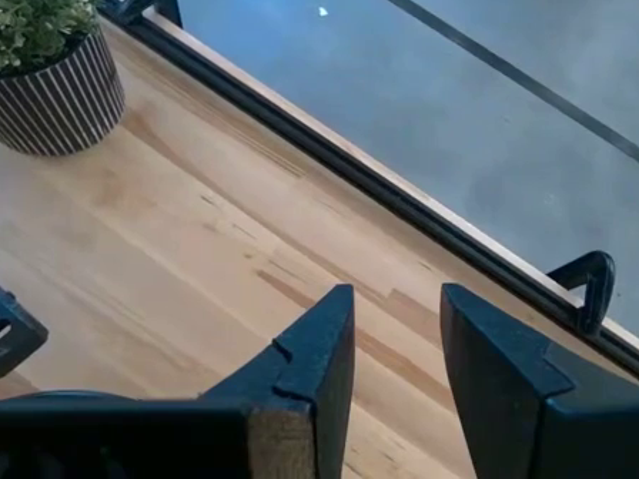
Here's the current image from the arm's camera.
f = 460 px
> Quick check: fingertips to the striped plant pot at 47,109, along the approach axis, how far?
30.4 cm
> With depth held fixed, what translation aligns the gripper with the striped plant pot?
left by 27.8 cm, up by 1.1 cm
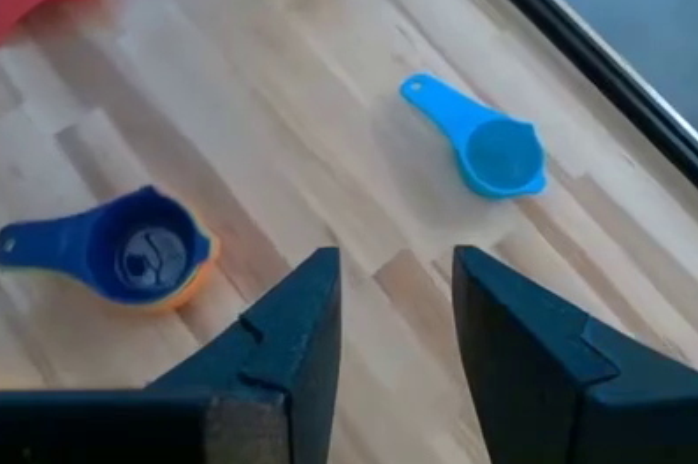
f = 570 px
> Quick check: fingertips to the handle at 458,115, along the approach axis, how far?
35.8 cm
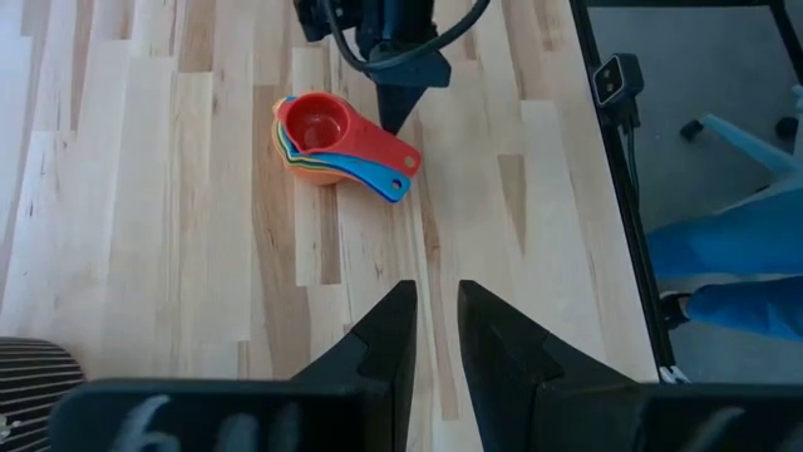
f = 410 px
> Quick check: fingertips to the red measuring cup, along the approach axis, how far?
31.3 cm
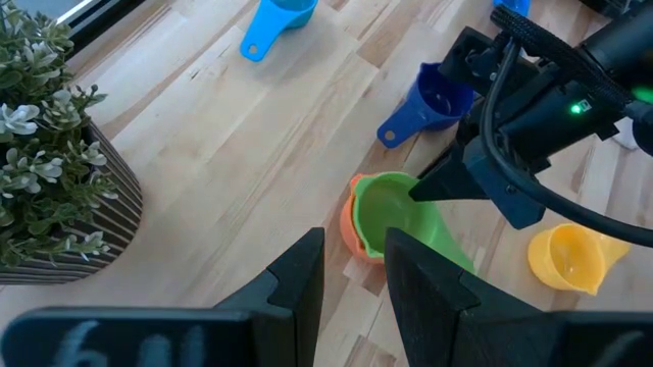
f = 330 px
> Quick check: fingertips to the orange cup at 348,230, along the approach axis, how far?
18.7 cm
